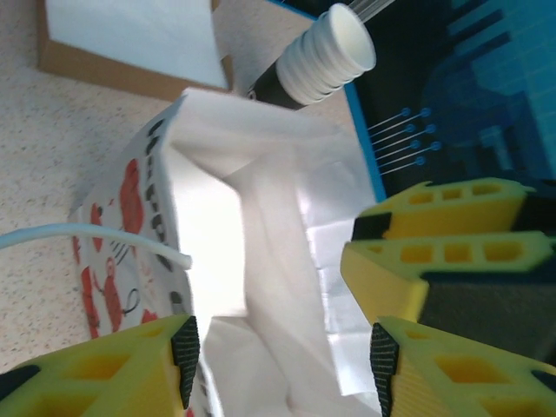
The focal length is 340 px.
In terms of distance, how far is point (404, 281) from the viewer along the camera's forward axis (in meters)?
0.10

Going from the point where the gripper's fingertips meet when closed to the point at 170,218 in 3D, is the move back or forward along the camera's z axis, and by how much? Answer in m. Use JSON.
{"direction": "forward", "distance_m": 0.040}

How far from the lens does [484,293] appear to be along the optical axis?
8.7cm

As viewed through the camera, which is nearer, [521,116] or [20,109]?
[20,109]

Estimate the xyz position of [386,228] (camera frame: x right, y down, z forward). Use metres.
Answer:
(0.045, 0.009, 0.140)

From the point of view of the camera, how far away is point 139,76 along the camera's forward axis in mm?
379

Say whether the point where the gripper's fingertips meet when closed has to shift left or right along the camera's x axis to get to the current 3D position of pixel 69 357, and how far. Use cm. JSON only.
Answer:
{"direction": "left", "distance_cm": 4.2}

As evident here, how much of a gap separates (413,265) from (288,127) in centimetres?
11.8

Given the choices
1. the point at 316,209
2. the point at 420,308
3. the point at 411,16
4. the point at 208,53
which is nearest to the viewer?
the point at 420,308

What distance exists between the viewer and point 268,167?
0.23 metres

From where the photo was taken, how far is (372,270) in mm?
111

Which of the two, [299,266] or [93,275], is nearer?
[299,266]

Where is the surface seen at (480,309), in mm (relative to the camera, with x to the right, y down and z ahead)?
(54, 27, 90)

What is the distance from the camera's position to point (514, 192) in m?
0.12

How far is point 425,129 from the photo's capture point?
27.48 inches

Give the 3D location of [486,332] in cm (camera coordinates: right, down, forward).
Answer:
(5.7, 3.4, 9.2)

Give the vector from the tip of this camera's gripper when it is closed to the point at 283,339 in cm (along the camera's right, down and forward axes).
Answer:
(0.3, 6.7, 16.7)

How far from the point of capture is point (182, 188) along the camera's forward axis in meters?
0.21

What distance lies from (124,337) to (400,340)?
0.06 m

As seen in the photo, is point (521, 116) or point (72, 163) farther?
point (521, 116)

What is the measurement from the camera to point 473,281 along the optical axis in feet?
0.29

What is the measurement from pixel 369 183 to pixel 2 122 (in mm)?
338

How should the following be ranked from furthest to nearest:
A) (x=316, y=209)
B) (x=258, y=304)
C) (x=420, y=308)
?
(x=258, y=304) → (x=316, y=209) → (x=420, y=308)

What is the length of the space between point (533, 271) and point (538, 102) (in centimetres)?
63.6

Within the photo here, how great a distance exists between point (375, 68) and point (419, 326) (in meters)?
0.79

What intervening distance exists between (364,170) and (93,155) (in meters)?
0.29

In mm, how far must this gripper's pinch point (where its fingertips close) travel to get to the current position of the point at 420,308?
40
